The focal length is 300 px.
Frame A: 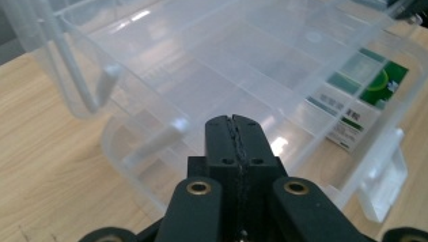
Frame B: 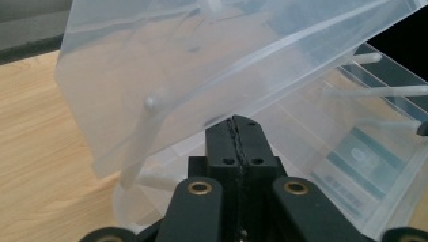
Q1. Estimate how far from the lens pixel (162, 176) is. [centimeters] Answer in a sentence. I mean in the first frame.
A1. Pixel (162, 176) sits about 33 cm away.

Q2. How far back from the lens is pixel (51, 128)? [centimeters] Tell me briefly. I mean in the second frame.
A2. Depth: 36 cm.

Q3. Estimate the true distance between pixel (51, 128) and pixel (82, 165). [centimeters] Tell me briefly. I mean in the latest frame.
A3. 7 cm

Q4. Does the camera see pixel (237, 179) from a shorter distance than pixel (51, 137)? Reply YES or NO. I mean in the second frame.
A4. YES

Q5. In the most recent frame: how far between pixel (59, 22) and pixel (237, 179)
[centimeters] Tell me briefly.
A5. Around 161 cm, point to point.

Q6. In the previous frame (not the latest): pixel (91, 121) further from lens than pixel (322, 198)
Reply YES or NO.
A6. YES

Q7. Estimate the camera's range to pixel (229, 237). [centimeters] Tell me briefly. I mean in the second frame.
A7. Roughly 8 cm from the viewpoint.

